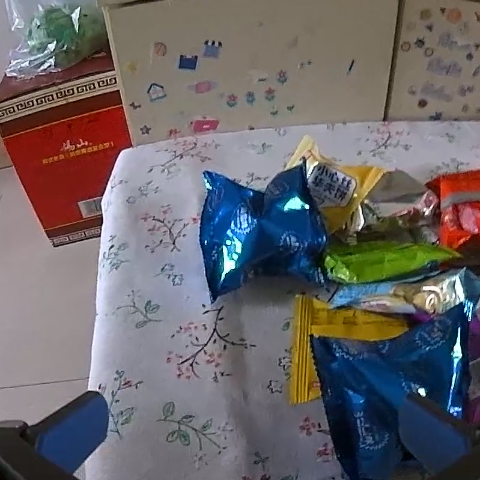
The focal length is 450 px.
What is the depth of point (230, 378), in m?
0.26
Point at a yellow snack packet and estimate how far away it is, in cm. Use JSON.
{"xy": [314, 316], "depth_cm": 26.2}
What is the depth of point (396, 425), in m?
0.18
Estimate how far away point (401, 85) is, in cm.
41.0
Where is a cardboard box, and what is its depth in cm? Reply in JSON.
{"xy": [64, 132], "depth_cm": 56.8}
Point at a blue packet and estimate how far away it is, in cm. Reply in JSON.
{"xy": [274, 230], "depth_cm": 26.4}
